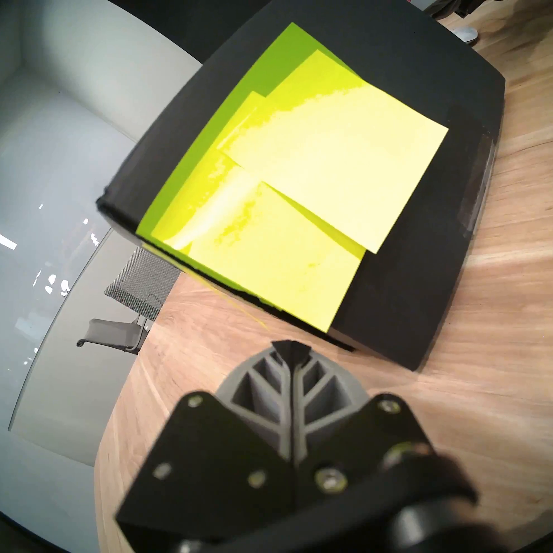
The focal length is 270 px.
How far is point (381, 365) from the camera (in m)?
0.149
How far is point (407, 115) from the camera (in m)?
0.118
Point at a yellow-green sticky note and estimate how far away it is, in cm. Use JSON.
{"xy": [330, 141], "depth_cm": 11.1}
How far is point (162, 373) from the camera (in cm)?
45.9
